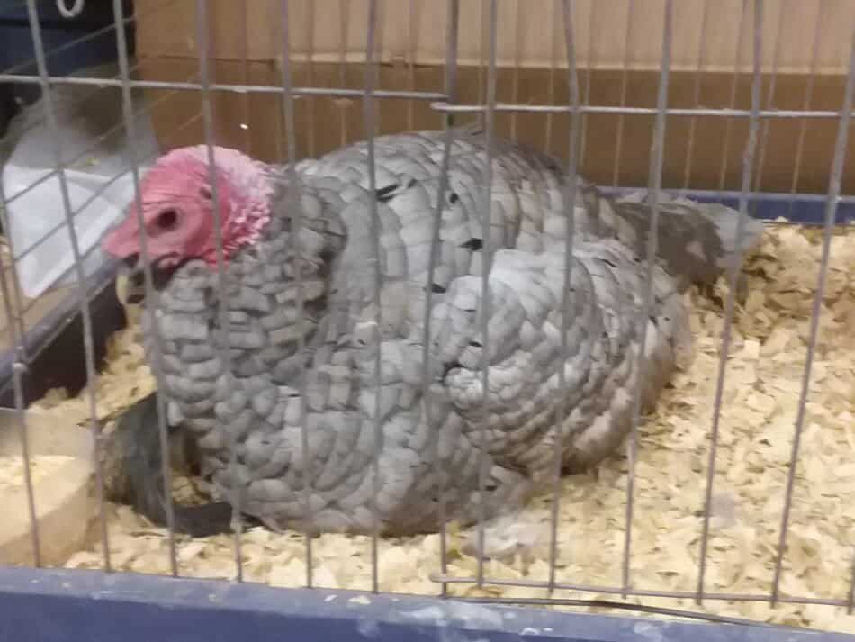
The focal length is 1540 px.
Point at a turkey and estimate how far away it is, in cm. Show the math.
Pixel: (351, 330)
Edges: (144, 335), (756, 240)
Size in the image = sqrt((756 - 144)^2 + (335 - 240)^2) = 619 px
Actual size: about 52.0 cm
Depth = focal length * actual size / size in the image = 1540 * 52.0 / 619 = 129.4 cm
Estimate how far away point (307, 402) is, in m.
1.26
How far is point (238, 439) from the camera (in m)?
1.27
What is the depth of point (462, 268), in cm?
132.7
